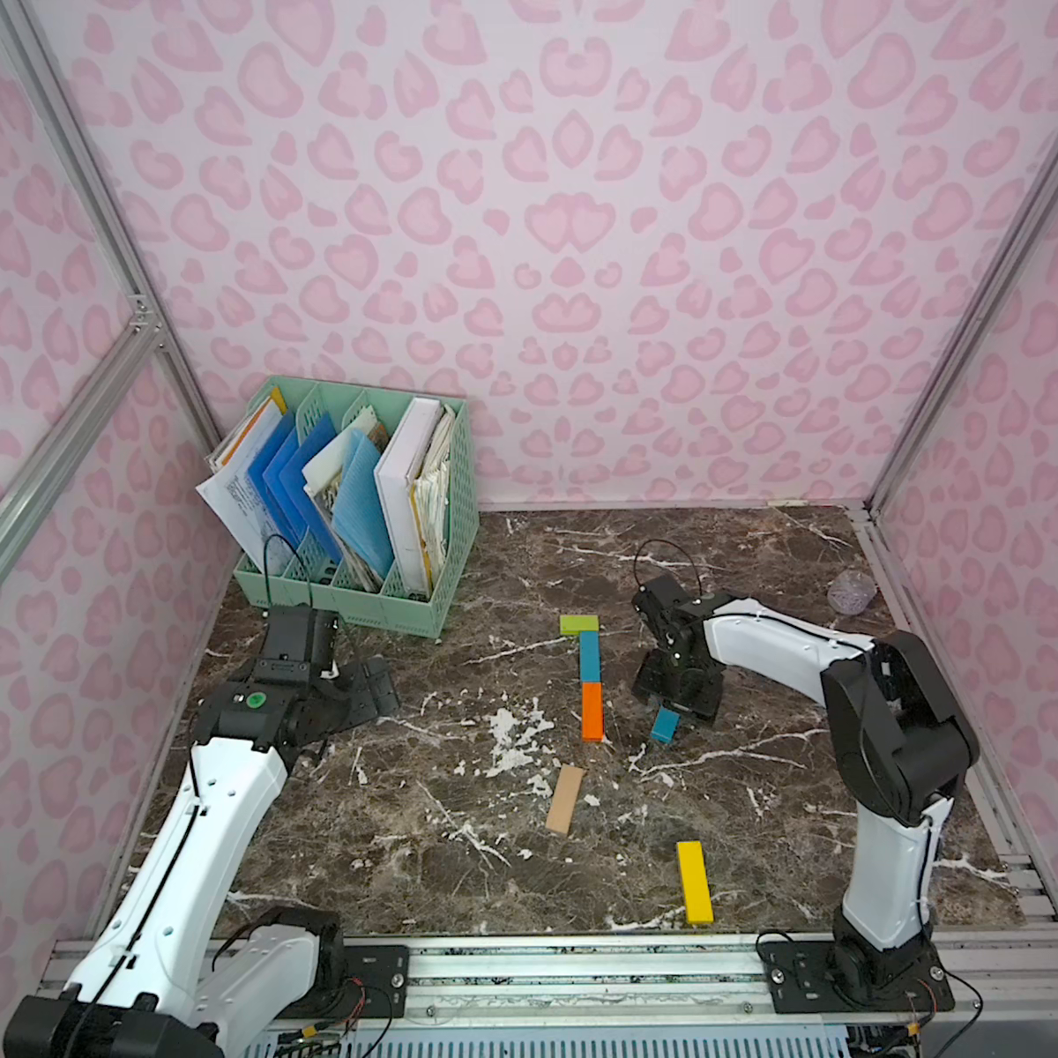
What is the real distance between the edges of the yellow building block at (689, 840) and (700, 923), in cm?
9.3
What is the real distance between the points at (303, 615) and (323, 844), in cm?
40.8
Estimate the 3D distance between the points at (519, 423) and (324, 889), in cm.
75.8
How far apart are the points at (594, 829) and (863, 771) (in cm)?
41.9
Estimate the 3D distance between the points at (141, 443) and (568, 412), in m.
0.66
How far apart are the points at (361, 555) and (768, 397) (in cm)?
71.2
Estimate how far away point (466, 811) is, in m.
0.88
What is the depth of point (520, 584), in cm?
112.7
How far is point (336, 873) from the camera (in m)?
0.83
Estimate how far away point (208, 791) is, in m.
0.48
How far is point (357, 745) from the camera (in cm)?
94.2
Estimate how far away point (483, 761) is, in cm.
92.2
